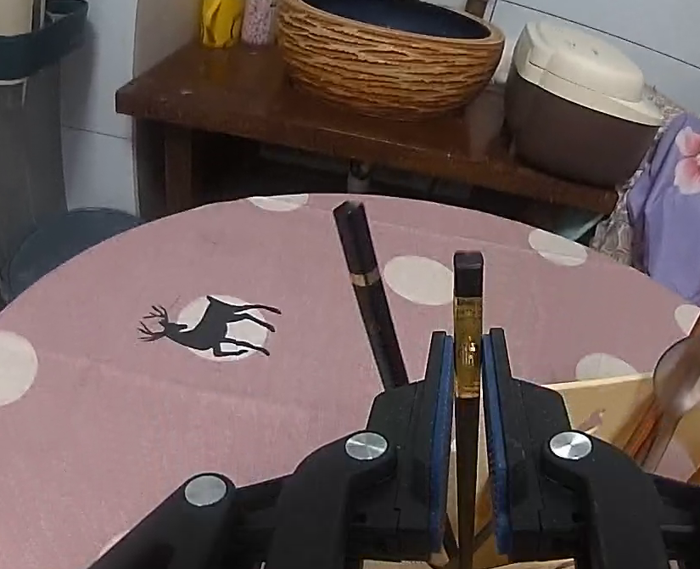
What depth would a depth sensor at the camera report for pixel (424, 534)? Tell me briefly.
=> By my estimate, pixel (424, 534) is 0.073 m from the camera.
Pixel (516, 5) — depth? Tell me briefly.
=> In camera coordinates, pixel (516, 5) has a depth of 0.958 m.
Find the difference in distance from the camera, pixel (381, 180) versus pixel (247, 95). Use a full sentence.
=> The additional distance from the camera to pixel (381, 180), beyond pixel (247, 95), is 0.200 m.
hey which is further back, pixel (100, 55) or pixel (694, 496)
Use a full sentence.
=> Of pixel (100, 55) and pixel (694, 496), the one farther from the camera is pixel (100, 55).
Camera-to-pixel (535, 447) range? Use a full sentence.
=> From the viewpoint of this photo, pixel (535, 447) is 0.084 m away.
